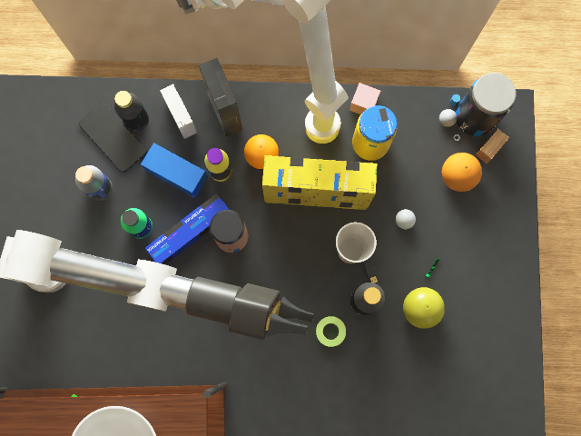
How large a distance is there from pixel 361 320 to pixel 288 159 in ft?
1.17

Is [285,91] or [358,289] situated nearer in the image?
[358,289]

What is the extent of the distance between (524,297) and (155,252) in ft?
2.42

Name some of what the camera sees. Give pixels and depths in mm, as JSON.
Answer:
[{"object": "ball", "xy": [405, 219], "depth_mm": 1432}, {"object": "block", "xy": [364, 98], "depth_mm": 1469}]

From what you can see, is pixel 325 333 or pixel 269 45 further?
pixel 269 45

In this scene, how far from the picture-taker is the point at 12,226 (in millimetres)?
1467

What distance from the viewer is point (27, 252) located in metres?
1.07

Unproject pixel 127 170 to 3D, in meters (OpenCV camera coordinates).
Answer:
(-0.335, -0.098, 1.486)

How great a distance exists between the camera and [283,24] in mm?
2002

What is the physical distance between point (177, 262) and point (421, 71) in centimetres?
119.2

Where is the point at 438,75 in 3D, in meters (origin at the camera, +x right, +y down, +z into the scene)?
(0.467, -0.450, 2.287)

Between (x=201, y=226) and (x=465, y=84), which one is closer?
(x=201, y=226)

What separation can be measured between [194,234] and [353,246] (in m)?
0.32

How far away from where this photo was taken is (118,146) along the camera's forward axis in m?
1.49

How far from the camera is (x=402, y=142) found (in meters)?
1.50

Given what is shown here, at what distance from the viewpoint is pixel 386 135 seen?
1366mm

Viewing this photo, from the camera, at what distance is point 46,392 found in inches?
54.80

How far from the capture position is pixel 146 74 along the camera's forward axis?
7.501 feet
